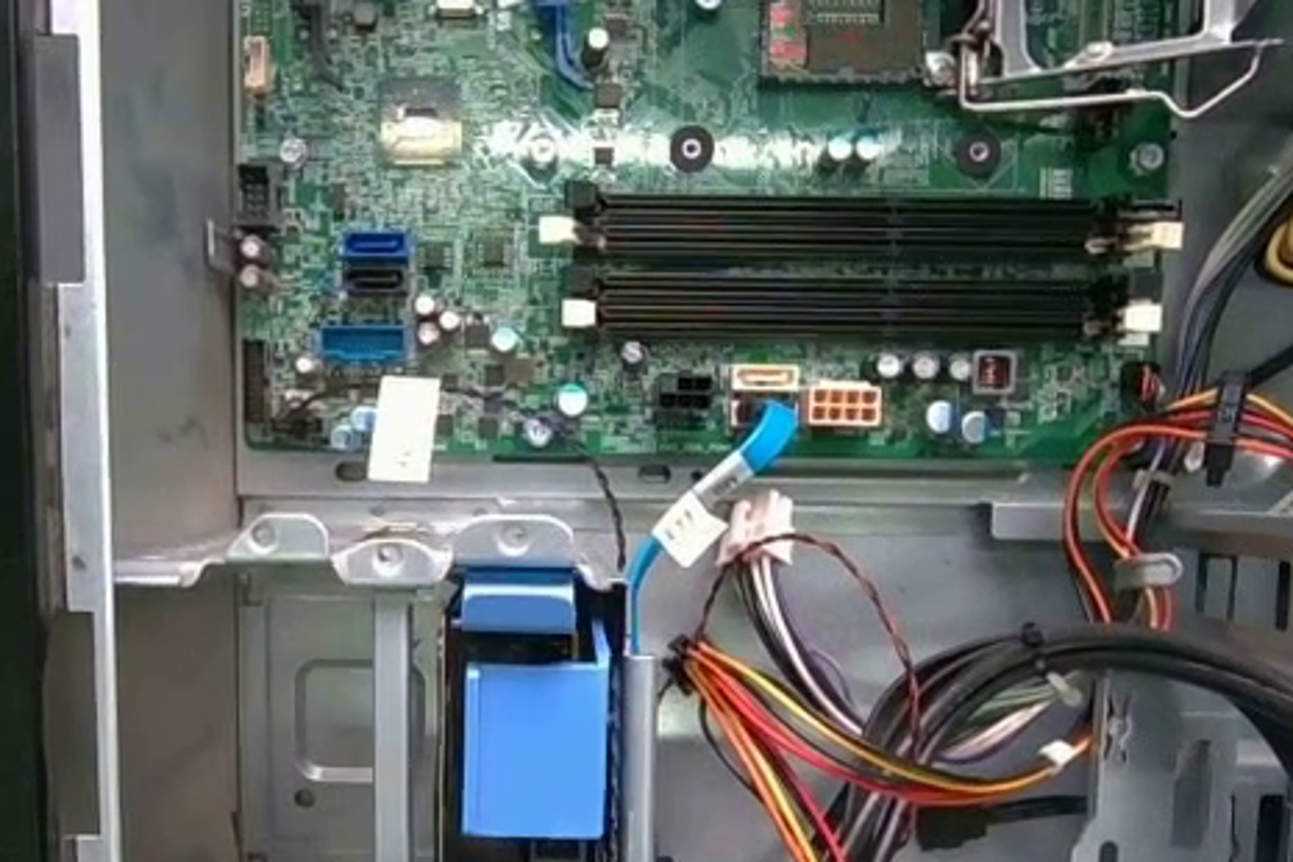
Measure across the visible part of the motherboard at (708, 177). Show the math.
True size: about 23.9 cm
Opposite edges: (241, 173), (1167, 182)
Size in the image = sqrt((1167 - 241)^2 + (182 - 173)^2) = 926 px
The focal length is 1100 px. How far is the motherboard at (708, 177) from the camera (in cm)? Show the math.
Distance from the camera = focal length * true size / size in the image = 1100 * 23.9 / 926 = 28.4 cm
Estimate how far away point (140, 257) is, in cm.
23.0
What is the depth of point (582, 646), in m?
0.17
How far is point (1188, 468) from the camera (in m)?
0.27
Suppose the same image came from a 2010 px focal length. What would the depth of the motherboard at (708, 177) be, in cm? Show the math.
Distance from the camera = focal length * true size / size in the image = 2010 * 23.9 / 926 = 51.9 cm
